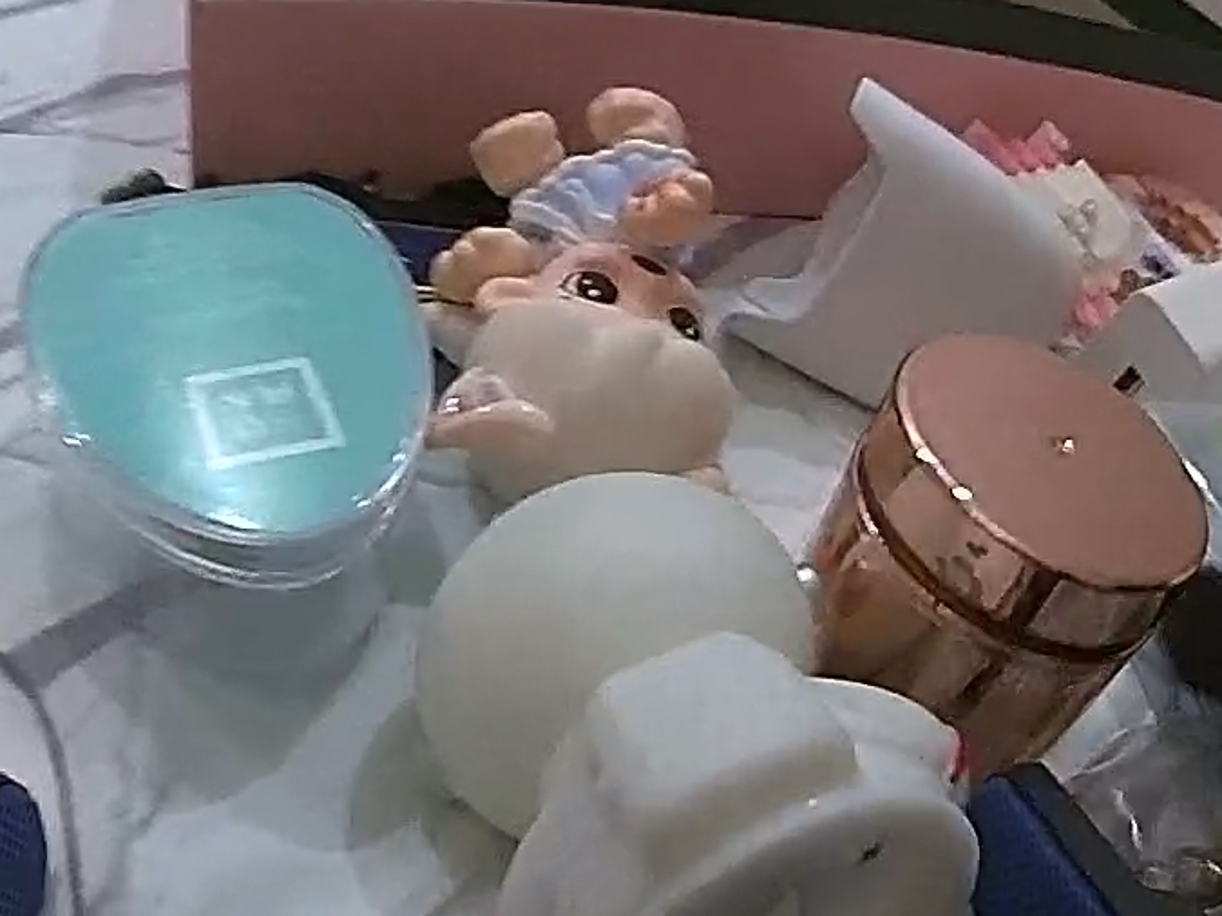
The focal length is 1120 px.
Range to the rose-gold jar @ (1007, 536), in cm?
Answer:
11.0
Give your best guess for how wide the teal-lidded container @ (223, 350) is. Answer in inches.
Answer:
1.9
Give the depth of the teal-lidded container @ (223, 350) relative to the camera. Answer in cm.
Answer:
13.6
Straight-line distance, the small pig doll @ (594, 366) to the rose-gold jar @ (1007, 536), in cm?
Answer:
6.1
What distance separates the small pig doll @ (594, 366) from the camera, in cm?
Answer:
14.9
